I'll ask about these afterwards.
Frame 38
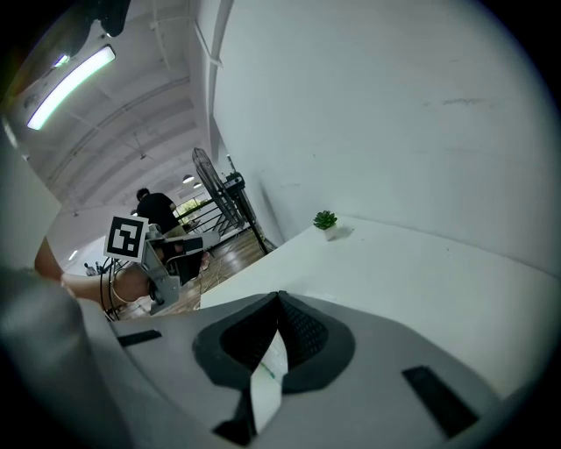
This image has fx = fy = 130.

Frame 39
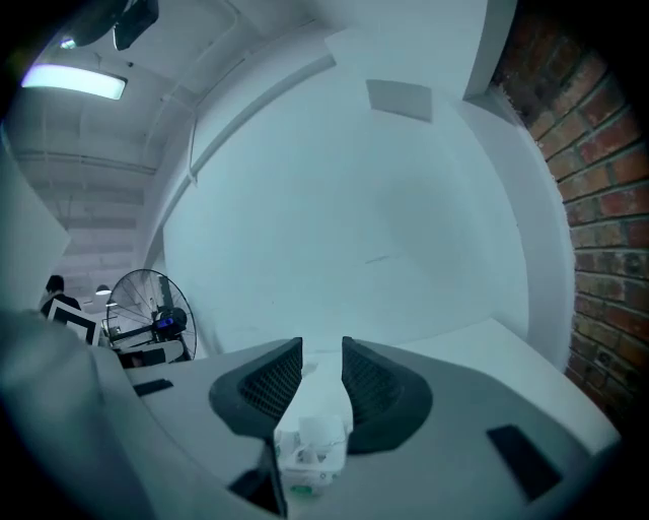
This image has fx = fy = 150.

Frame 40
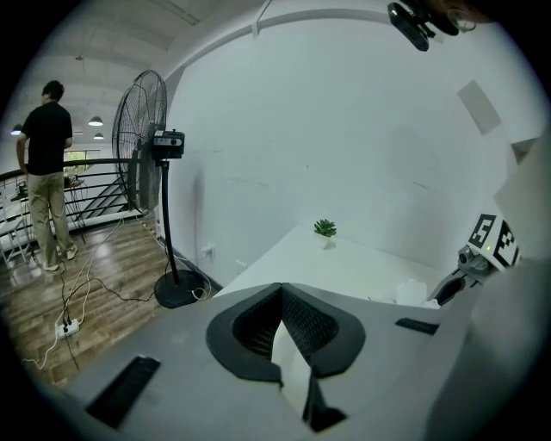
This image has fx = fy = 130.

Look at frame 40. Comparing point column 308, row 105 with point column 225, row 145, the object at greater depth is point column 225, row 145.
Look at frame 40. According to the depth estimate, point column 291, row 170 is 53.5 centimetres from the camera.
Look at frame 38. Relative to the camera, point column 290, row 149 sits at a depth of 57.3 centimetres.
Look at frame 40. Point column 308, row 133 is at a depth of 47.5 centimetres.
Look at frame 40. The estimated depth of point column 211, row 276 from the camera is 90.1 centimetres.
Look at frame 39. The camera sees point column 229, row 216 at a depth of 72.7 centimetres.
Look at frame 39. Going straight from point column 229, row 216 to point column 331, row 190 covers 57.2 centimetres.
